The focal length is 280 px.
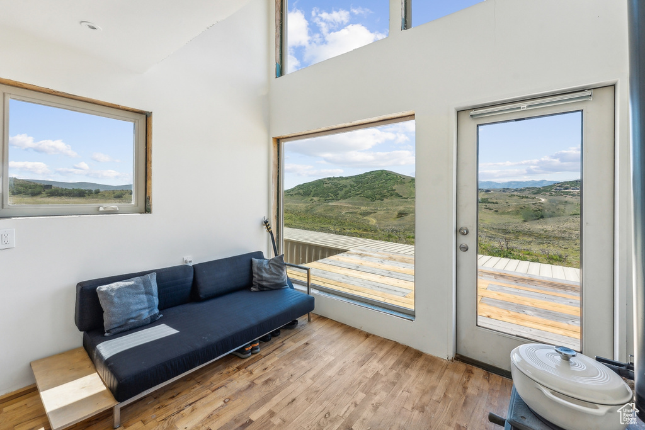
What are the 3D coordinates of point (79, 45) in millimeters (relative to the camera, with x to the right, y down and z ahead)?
(-1761, -1233, 2025)

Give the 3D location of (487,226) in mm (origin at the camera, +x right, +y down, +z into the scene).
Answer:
(1375, 95, 2332)

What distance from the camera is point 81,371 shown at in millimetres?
1944

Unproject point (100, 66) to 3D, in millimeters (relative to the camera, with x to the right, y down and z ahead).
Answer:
(-1815, -1215, 2283)

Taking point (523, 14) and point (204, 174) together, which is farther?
point (204, 174)

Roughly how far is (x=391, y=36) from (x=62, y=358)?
384cm

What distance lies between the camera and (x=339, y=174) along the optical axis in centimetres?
331

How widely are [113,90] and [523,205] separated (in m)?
3.49

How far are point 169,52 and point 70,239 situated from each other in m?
1.63

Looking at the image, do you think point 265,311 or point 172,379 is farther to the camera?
point 265,311

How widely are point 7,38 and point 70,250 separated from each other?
1.51 metres

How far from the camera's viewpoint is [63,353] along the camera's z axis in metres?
2.15

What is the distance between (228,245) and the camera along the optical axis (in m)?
3.29

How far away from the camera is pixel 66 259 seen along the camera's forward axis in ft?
7.11

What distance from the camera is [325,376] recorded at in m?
2.17

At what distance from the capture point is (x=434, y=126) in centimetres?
243

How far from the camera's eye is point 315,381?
2.12 m

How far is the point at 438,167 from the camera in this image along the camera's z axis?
2418 millimetres

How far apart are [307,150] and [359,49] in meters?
1.26

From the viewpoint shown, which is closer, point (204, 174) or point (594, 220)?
point (594, 220)

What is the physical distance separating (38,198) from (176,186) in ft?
3.20
